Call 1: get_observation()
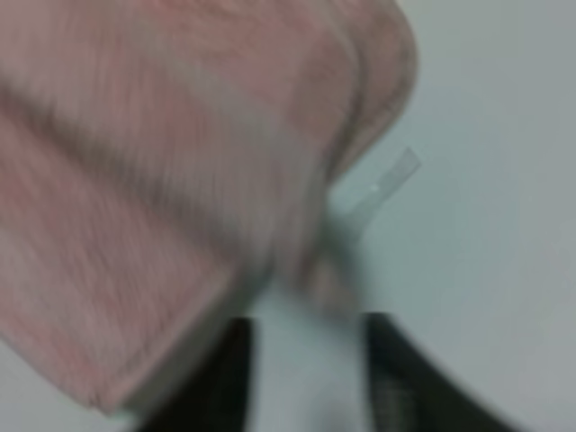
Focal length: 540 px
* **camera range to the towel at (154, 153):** 174 mm.
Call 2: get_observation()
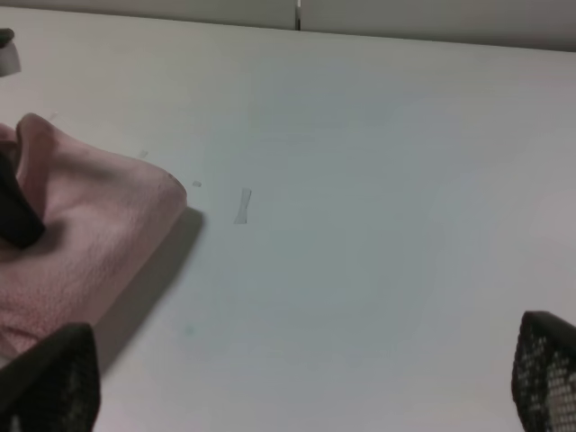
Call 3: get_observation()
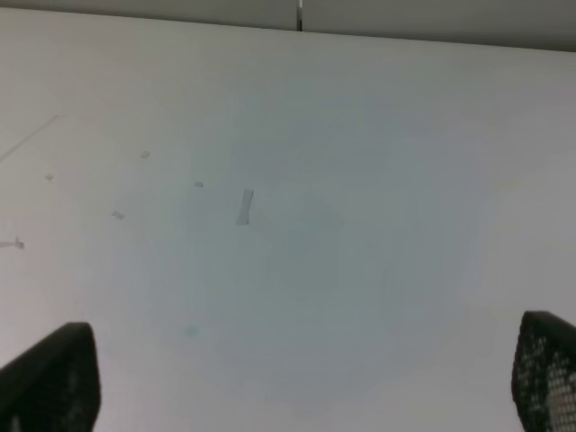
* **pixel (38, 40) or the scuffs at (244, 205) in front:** The scuffs at (244, 205).
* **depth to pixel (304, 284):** 434 mm.
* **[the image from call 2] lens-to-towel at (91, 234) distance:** 397 mm.
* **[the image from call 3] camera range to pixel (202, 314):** 417 mm.
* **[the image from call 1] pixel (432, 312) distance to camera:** 212 mm.
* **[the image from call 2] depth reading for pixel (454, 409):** 371 mm.
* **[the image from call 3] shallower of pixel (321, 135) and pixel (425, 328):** Pixel (425, 328).
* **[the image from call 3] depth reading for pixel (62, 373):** 101 mm.
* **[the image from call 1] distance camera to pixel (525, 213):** 214 mm.
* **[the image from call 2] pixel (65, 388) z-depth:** 102 mm.
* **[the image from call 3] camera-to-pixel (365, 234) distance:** 469 mm.
